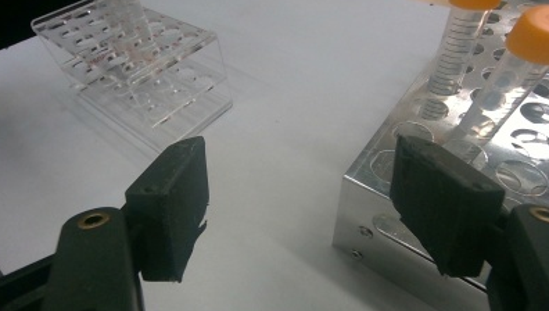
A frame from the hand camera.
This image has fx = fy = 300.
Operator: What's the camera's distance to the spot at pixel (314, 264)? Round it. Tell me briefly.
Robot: Looks like 18 cm.
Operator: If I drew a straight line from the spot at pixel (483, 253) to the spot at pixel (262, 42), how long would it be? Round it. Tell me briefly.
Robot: Somewhere around 33 cm.
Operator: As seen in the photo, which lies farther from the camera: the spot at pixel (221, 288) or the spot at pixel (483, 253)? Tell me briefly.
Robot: The farther one is the spot at pixel (221, 288).
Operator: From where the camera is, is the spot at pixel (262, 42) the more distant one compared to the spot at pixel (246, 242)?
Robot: Yep
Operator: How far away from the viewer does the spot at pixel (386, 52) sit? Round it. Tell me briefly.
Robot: About 33 cm from the camera.
